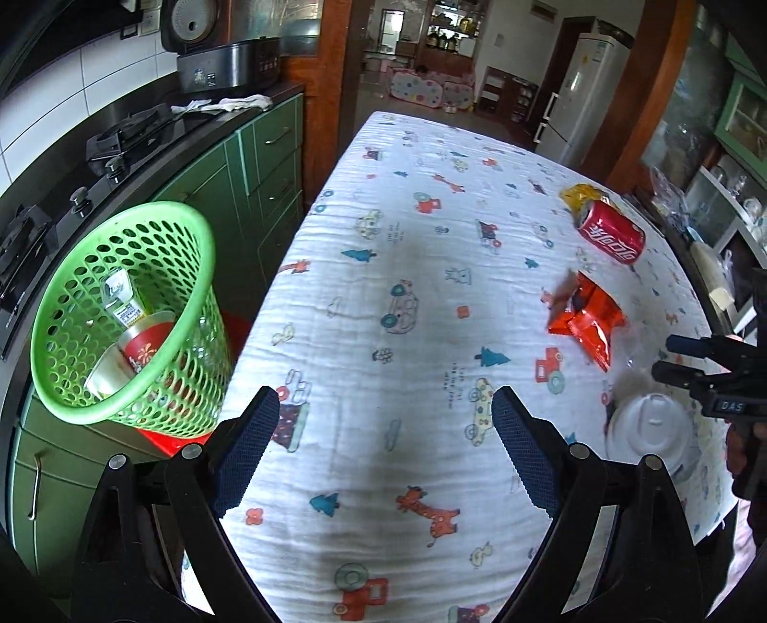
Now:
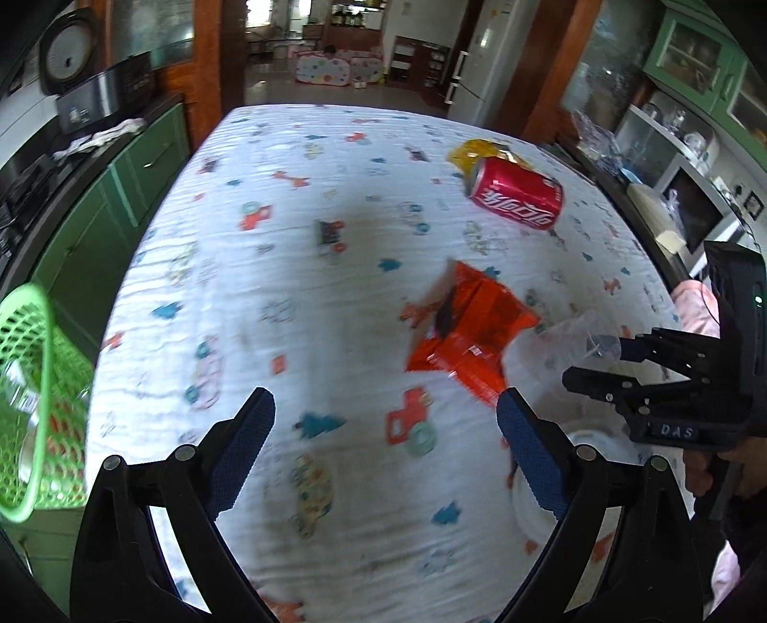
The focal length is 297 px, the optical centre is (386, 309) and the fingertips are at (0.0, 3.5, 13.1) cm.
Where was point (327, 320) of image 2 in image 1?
[493, 290]
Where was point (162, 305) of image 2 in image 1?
[353, 249]
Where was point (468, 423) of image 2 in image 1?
[582, 379]
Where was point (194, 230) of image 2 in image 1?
[374, 200]
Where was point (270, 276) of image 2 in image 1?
[449, 249]
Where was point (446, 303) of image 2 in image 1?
[575, 293]
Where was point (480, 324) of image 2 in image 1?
[599, 309]
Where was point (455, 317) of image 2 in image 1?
[583, 302]
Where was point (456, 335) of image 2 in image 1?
[585, 312]
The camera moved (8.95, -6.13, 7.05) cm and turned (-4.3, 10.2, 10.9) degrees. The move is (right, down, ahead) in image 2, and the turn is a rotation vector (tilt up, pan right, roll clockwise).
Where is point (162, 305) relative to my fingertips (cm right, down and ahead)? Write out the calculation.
Match in image 1: (353, 249)
Lens distortion: too large to triangulate
Depth by eye ≈ 18.8 cm
Right of the camera ≈ -18.0 cm
Down from the camera ≈ -0.4 cm
From the fingertips = (right, down, depth) − fingertips = (-18.0, -0.4, 18.8) − (0.0, 3.5, 13.1) = (-18.0, -3.9, 5.7) cm
Between the fingers? no
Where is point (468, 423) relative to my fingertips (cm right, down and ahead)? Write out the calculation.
Match in image 1: (582, 379)
Lens distortion: noticeable, but triangulation still works here
Without the rotation = (582, 379) rotated by (4.3, -10.2, -10.9) degrees = (519, 321)
Disparity in y = 321 − 423 = -102 px
Pixels from centre = 321 − 309 = 12 px
Depth = (focal length × move down − pixels from centre × move ahead) ÷ disparity = (297 × (-6.13) − 12 × 7.05) ÷ (-102) = (-1820.61 − 84.6) ÷ (-102) = -1905.21 ÷ (-102) = 18.7 cm
Right of the camera ≈ 5.5 cm
Down from the camera ≈ 7.8 cm
From the fingertips = (right, down, depth) − fingertips = (5.5, 7.8, 18.7) − (0.0, 3.5, 13.1) = (5.5, 4.3, 5.6) cm
Between the fingers? no
